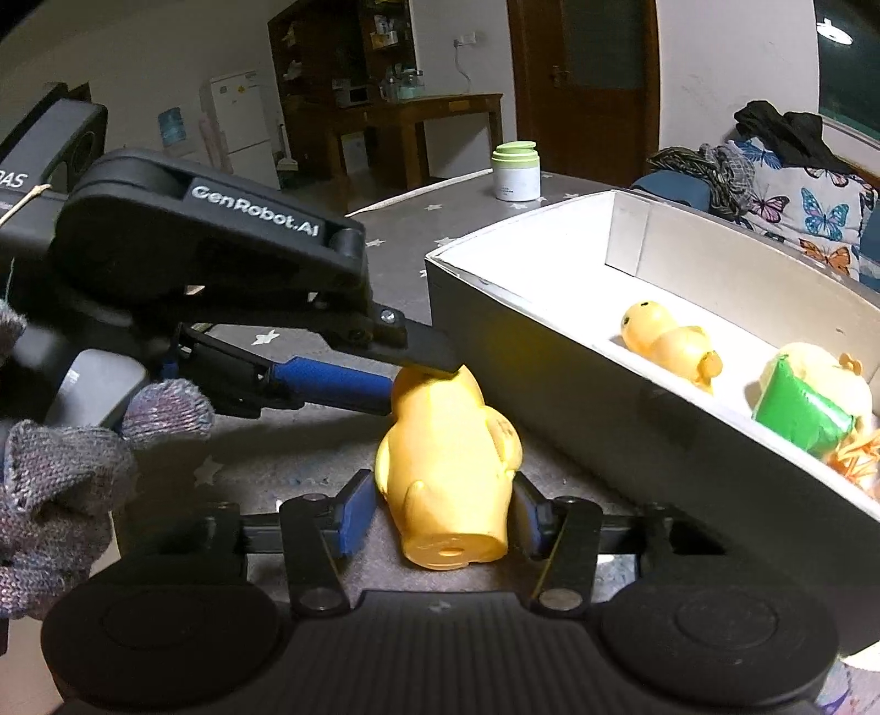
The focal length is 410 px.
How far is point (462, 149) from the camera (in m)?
2.404
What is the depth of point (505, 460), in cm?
13.0
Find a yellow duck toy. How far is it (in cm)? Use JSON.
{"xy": [450, 457], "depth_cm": 12.6}
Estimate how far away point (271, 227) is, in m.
0.090
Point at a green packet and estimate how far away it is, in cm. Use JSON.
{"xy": [790, 408], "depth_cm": 11.9}
